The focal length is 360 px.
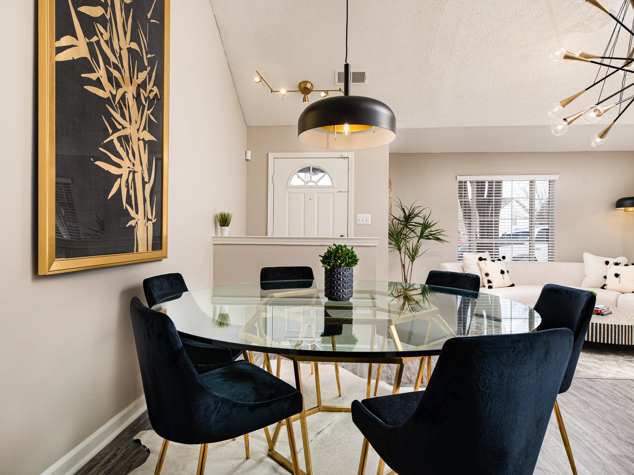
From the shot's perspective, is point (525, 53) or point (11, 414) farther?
point (525, 53)

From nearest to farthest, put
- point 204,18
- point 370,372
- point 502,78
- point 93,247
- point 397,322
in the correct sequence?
point 397,322, point 93,247, point 370,372, point 204,18, point 502,78

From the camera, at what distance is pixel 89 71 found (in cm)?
158

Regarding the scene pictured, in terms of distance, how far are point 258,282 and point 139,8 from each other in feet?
6.08

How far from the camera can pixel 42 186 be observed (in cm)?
132

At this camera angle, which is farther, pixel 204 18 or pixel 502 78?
pixel 502 78

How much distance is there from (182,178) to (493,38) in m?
3.10

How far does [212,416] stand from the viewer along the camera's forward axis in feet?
3.59

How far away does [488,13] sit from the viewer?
3.19m

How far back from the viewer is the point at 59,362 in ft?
4.81

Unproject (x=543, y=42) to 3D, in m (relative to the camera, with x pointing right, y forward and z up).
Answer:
(2.12, 3.38, 1.83)

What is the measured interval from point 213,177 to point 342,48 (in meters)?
1.79

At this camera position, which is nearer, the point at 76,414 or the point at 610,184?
the point at 76,414

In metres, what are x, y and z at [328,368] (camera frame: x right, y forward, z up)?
(0.09, 2.85, -1.04)

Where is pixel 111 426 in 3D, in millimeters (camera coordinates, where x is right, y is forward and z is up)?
(-1037, 1817, -953)

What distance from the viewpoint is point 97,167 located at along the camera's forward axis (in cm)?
164

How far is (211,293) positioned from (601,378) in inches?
113

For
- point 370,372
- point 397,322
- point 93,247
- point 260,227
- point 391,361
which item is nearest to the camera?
point 391,361

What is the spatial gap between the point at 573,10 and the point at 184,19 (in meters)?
3.24

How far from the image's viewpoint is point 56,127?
1394 millimetres

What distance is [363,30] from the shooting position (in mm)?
3393

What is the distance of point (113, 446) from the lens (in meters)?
1.74

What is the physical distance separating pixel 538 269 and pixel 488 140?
1.88m
